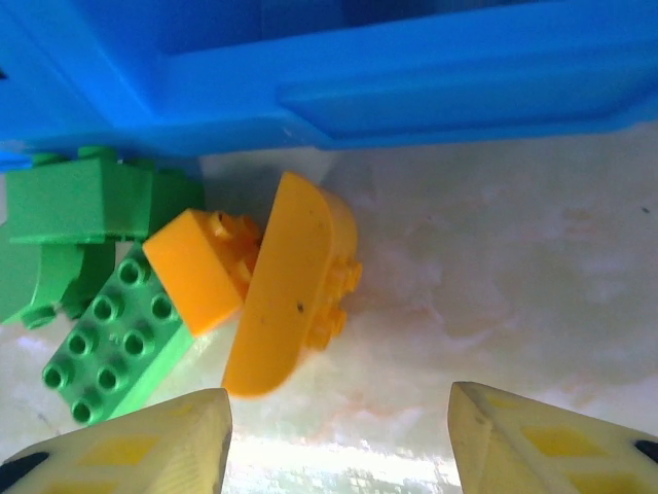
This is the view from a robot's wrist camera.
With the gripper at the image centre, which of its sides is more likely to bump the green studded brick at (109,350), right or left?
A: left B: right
A
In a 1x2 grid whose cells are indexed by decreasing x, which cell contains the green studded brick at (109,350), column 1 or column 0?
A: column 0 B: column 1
B
